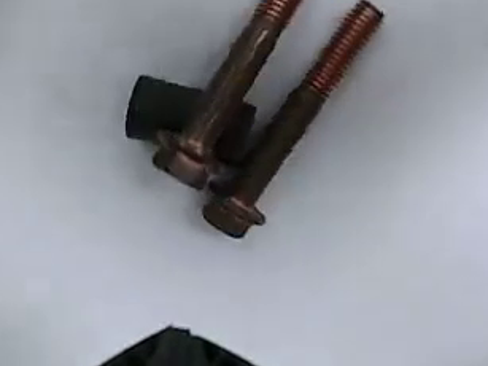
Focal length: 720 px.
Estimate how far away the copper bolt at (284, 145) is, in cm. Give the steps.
Physical size: about 7.2 cm
Endpoints: (222, 230), (382, 14)
Size in the image = sqrt((382 - 222)^2 + (230 - 14)^2) = 269 px
Depth = focal length * physical size / size in the image = 720 * 7.2 / 269 = 19.3 cm
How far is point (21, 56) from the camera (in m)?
0.206
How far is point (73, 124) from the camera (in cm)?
21.2
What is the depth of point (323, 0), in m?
0.195
